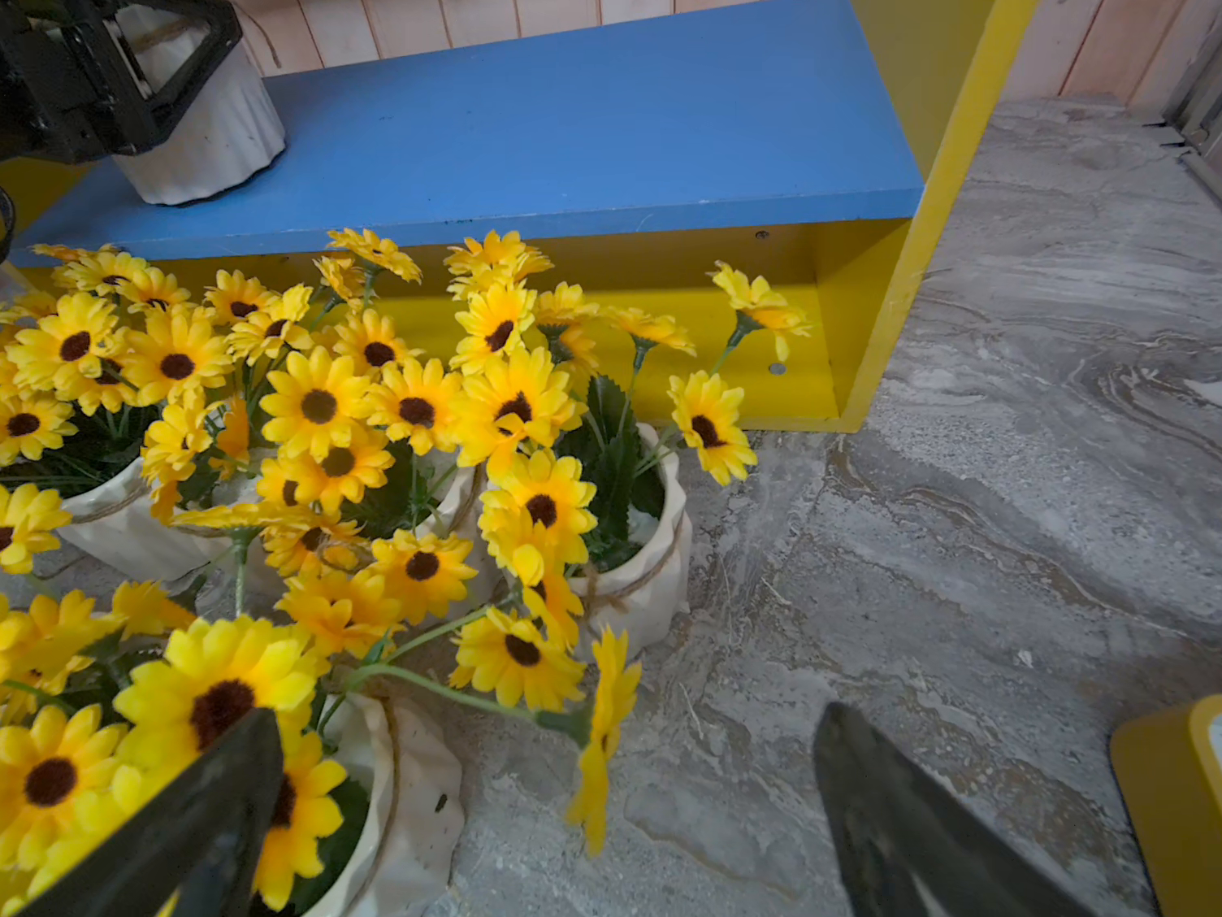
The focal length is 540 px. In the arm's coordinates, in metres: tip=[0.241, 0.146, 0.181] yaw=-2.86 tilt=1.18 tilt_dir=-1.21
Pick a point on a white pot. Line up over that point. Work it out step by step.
White pot: at (209, 148)
Going straight down, the gripper lands at: (578, 767)
Offset right in the image ~ -0.200 m
Offset up in the image ~ 0.289 m
Image right, in the arm's axes = (cos(yaw), sin(yaw)) = (cos(-2.86), sin(-2.86)) = (-0.961, -0.278)
Image up, in the arm's axes = (-sin(yaw), cos(yaw)) = (0.278, -0.961)
Move = offset right * image right + offset up * image up = -0.200 * (-0.961, -0.278) + 0.289 * (0.278, -0.961) = (0.273, -0.222) m
Target = tip + move = (0.241, 0.146) + (0.273, -0.222) = (0.514, -0.076) m
Length of the move = sqrt(0.273**2 + (-0.222)**2) = 0.352 m
Lined up before the move (within 0.02 m)? 0.352 >= 0.02, so no
